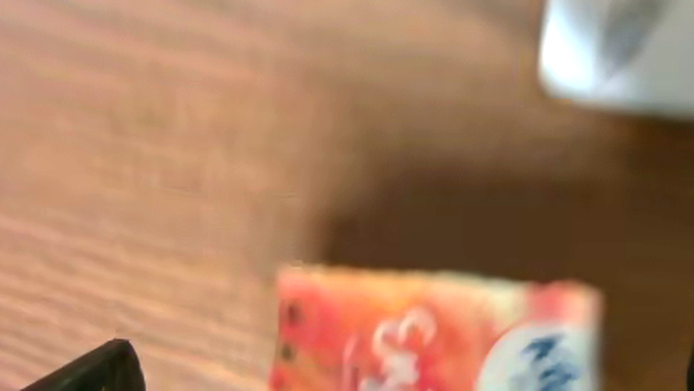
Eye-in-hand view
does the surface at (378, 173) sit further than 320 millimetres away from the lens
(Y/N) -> N
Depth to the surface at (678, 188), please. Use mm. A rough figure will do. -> 132 millimetres
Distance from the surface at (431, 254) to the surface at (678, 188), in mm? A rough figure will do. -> 67 millimetres
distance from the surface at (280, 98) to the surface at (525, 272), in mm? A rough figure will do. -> 89 millimetres
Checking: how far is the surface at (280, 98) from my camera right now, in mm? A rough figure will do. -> 170 millimetres
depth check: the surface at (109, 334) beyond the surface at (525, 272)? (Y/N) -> Y
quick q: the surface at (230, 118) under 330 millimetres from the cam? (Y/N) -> Y
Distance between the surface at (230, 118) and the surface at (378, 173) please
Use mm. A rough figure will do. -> 51 millimetres
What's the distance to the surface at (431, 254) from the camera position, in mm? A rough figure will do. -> 146 millimetres
